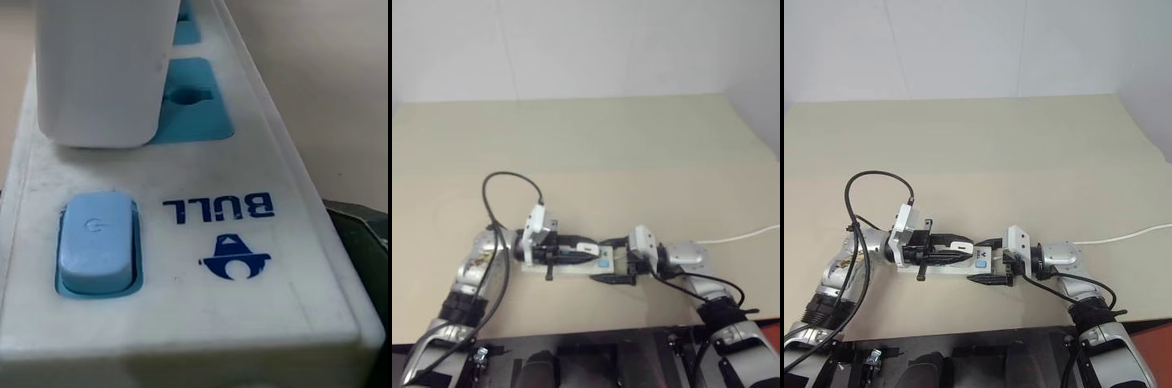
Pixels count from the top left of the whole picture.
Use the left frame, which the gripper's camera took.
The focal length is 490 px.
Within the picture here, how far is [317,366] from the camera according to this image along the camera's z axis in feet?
0.224

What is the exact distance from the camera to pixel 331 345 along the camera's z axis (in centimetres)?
6.6

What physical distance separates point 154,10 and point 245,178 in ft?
0.103

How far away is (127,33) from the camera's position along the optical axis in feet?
0.236

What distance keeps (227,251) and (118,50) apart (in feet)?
0.113

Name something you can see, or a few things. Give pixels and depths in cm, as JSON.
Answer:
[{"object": "blue socket", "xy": [200, 101], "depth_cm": 10.2}, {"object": "white charger", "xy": [110, 1], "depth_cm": 6.8}]

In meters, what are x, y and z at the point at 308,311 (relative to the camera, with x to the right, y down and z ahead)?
(0.015, 0.015, 0.068)

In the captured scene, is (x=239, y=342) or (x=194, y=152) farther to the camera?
(x=194, y=152)

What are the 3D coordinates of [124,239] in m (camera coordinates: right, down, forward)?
(-0.010, 0.006, 0.071)

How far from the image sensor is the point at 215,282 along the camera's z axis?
71mm

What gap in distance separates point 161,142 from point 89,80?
0.064ft

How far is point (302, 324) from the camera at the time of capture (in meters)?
0.067

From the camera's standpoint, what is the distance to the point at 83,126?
0.083 meters

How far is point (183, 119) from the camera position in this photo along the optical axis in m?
0.096

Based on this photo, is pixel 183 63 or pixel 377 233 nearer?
pixel 377 233

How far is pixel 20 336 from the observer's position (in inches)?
2.44

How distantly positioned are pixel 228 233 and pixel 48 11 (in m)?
0.043

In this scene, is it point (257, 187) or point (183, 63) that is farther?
point (183, 63)
